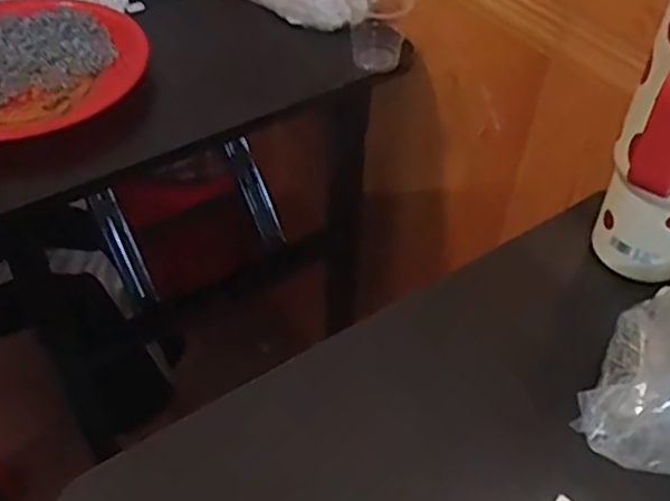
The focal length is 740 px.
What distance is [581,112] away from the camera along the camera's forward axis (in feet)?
2.12

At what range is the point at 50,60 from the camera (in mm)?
749

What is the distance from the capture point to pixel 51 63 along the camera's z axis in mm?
747

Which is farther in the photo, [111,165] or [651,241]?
[111,165]

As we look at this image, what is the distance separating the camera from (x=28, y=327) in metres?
1.00

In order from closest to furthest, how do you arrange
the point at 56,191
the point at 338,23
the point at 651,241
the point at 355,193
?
the point at 651,241
the point at 56,191
the point at 338,23
the point at 355,193

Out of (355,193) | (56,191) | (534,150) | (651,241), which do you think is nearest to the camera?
(651,241)

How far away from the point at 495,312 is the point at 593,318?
8.0 cm

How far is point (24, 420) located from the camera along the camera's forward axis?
1.12 m

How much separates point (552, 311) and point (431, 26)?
0.32m

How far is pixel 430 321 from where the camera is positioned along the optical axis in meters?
0.53

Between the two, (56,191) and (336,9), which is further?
(336,9)

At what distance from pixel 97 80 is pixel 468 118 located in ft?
1.23

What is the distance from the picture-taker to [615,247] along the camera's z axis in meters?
0.54

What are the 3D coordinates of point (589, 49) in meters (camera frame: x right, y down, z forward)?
(0.205, -0.162, 0.607)

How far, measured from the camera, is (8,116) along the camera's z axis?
0.69m

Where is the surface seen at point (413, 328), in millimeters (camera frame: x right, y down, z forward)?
(56, 56, 528)

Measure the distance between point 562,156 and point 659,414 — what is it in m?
0.36

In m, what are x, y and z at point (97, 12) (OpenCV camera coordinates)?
(-0.249, -0.249, 0.792)

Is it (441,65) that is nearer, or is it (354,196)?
(441,65)

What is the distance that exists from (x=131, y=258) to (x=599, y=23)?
515 mm

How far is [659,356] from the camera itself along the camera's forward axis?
441 mm

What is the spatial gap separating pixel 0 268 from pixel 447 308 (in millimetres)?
607
